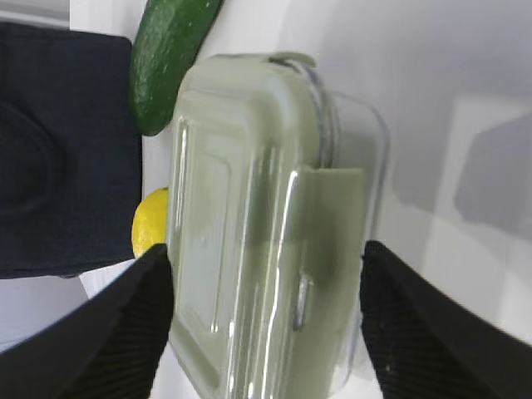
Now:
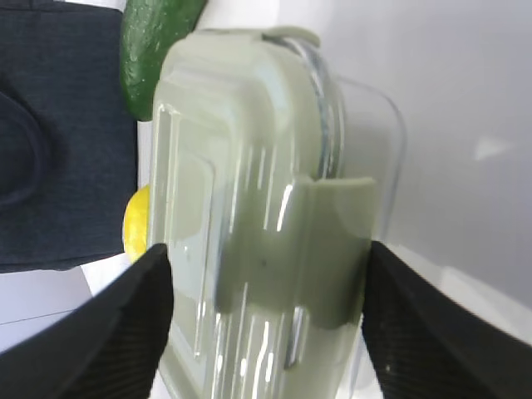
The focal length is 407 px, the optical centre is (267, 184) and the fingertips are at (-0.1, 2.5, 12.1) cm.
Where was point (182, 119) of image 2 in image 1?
[199, 127]
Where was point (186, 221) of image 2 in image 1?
[204, 213]
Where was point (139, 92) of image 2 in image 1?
[147, 109]
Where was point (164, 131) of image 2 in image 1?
[182, 139]
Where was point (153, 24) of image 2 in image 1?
[161, 49]
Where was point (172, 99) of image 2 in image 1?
[190, 111]
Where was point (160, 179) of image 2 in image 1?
[178, 180]
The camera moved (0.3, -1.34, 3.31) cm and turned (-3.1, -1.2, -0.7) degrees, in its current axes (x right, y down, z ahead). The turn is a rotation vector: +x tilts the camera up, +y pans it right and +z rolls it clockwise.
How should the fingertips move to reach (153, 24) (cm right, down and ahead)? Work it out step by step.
Match in image 1: (161, 49)
Lens distortion: small
Corrected for the turn = (161, 49) rotated by (3.1, 1.2, 0.7) degrees = (170, 24)
Disparity in x = 170 - 153 = 17 px
Pixels from centre = 170 - 267 = -97 px
Depth = (focal length · move right - pixels from centre · move ahead) / disparity = (407 · 0.3 - (-97) · 3.31) / 17 = (122.1 - (-321.07)) / 17 = 443.17 / 17 = 26.1 cm
Right of the camera = (x - centre x) · depth / focal length = (153 - 267) · 26.1 / 407 = -7.3 cm
Down from the camera = (y - centre y) · depth / focal length = (24 - 184) · 26.1 / 407 = -10.3 cm
Offset = (right, down, depth) - fingertips = (-7.3, -10.3, 26.1) - (-0.1, 2.5, 12.1) = (-7.2, -12.8, 14.0) cm
Between the fingers? no
